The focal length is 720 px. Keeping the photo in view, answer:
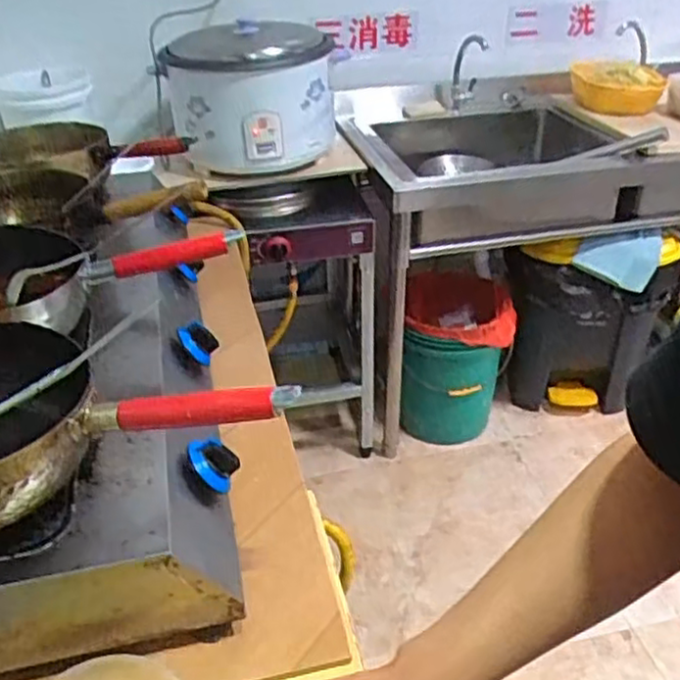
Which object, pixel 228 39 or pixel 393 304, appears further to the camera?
pixel 393 304

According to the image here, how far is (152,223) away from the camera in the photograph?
1.087 metres

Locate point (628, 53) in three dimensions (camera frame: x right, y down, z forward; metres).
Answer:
(0.766, -0.761, 1.900)

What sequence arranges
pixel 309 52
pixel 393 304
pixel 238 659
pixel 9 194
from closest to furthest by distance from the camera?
pixel 238 659, pixel 9 194, pixel 309 52, pixel 393 304

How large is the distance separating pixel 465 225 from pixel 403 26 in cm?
54.4

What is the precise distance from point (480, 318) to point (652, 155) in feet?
1.960

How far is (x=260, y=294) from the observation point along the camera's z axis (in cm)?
210.0

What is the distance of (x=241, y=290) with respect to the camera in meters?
1.193

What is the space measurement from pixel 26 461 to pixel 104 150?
0.719 m

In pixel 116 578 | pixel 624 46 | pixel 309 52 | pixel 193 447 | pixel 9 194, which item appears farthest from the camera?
pixel 624 46

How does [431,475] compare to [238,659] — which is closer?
[238,659]

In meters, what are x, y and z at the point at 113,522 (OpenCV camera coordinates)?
(-0.186, 0.150, 0.587)

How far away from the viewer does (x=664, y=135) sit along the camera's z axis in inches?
60.29

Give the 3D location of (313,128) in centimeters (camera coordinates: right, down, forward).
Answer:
(-5.7, -44.8, 151.9)

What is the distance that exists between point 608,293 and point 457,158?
0.554 metres

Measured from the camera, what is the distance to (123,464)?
638mm

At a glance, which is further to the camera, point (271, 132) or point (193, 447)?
point (271, 132)

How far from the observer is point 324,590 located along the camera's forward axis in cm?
65.8

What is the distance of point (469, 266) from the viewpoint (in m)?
1.902

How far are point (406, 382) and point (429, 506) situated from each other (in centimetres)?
31.4

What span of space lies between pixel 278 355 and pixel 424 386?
53.0 cm

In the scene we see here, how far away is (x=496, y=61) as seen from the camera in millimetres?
1837

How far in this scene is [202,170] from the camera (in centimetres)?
157.2
